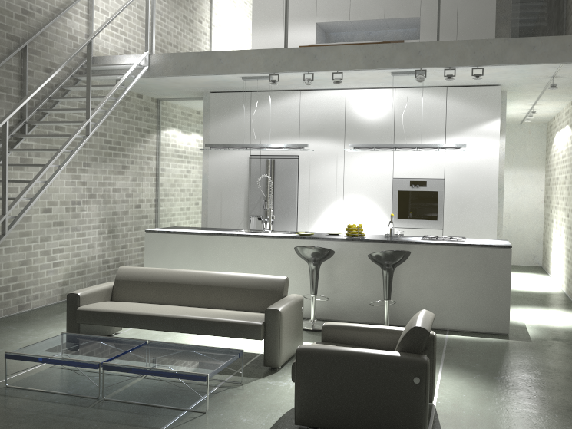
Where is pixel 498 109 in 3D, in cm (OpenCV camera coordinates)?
(285, -142, 928)

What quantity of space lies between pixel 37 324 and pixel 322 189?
4444 mm

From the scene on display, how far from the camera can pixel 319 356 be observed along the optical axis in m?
4.34

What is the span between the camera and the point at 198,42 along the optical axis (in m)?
12.9

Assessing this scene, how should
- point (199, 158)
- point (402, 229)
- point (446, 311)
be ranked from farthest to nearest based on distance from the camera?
point (199, 158), point (402, 229), point (446, 311)

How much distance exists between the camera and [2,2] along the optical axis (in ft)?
24.5

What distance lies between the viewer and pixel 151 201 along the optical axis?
11.2m

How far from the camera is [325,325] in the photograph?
16.9ft

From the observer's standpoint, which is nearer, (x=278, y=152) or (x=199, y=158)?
(x=278, y=152)

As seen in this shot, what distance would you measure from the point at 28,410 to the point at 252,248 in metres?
4.02

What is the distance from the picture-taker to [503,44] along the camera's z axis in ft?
25.6

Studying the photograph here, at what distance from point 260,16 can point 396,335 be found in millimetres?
8659

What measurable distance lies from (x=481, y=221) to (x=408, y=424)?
565 centimetres

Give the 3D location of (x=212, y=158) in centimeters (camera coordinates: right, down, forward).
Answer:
(-113, -86, 1039)

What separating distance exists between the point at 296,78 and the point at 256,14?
3865 mm

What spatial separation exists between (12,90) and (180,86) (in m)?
2.73

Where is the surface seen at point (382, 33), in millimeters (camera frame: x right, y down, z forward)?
(1771, -3326, 12548)

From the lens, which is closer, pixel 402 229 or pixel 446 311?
pixel 446 311

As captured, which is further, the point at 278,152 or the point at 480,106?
the point at 278,152

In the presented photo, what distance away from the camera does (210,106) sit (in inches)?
408

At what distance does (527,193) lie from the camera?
1462 centimetres

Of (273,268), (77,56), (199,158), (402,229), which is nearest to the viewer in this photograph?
(273,268)

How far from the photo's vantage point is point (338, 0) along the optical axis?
39.2ft
